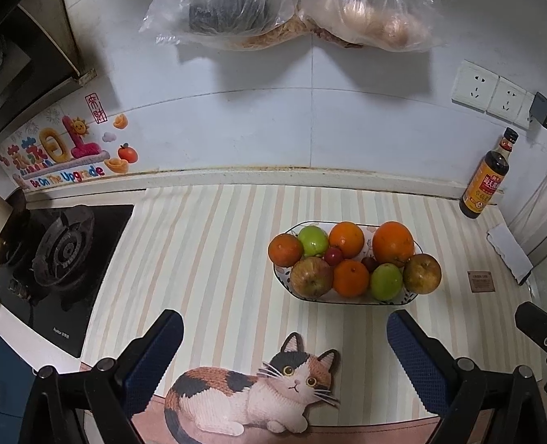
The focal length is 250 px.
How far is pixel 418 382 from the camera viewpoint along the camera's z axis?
0.068 metres

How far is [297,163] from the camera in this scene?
52.3cm

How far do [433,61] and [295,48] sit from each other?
0.232m

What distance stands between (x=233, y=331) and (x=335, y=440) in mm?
241

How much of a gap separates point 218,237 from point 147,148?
28.3 centimetres

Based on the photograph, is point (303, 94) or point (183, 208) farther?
point (183, 208)

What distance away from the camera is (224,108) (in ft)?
1.407

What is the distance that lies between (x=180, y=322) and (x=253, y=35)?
1.091 feet

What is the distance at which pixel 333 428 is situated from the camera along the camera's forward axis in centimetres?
26.2

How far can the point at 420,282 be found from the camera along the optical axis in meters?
0.317

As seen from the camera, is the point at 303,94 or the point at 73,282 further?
the point at 73,282

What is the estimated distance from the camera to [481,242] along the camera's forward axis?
16.71 inches

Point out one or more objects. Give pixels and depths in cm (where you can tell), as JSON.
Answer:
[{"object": "shallow patterned bowl", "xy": [319, 297], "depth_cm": 36.1}, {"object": "gas stove", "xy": [61, 247]}]

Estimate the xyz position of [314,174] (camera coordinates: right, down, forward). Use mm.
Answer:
(88, -103, 528)

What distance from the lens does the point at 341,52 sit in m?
0.319

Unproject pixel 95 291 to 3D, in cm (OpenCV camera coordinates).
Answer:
(-39.1, 14.3, 42.7)

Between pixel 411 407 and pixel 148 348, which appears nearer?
pixel 148 348

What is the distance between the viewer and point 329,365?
1.070 feet
